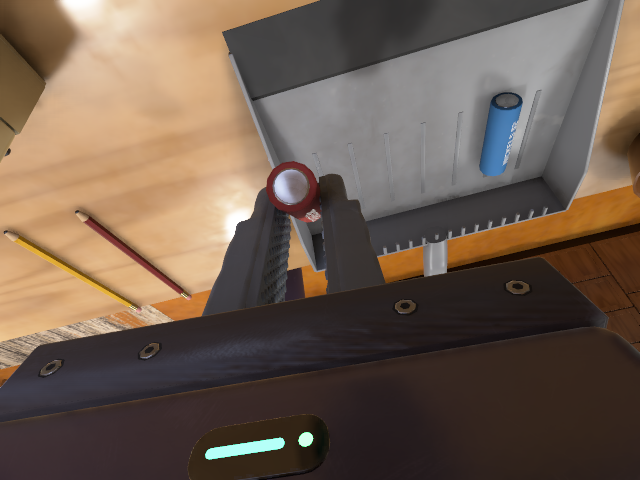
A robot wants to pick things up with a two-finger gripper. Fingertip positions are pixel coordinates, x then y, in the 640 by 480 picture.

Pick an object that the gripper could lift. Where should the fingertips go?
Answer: [[469, 140], [519, 127]]

